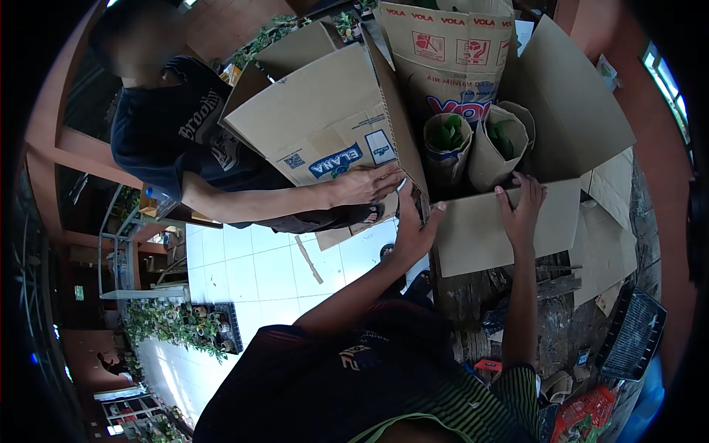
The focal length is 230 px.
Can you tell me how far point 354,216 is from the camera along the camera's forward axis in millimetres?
1396

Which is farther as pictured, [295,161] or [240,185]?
[240,185]

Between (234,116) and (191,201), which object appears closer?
(234,116)

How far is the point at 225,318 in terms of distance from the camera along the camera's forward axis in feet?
5.826

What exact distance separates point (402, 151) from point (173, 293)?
9.953ft

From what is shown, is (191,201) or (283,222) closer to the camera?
(191,201)

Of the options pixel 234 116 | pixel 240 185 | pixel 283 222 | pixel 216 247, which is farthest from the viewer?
pixel 216 247

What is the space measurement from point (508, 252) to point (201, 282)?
255.4cm

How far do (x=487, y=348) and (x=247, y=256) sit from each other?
1865 millimetres

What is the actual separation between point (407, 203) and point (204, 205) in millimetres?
378

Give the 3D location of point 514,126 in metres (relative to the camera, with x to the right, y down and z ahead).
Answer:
(0.290, -0.191, 0.311)

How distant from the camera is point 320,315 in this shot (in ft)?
1.207

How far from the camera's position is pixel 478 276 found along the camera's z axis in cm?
59.6

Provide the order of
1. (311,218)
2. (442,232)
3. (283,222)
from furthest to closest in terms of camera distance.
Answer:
(311,218)
(283,222)
(442,232)

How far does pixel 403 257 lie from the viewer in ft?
1.236

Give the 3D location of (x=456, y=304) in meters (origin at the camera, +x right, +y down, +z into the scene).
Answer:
(0.297, 0.221, 0.608)

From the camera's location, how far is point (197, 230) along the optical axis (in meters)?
2.125

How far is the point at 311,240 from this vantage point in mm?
1615

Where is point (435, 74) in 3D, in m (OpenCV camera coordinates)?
(0.144, -0.289, 0.328)

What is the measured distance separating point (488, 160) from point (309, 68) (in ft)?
1.089

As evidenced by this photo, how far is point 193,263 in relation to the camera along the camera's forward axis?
6.668ft

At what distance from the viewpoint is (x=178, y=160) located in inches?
12.02

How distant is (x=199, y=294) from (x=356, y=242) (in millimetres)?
1881
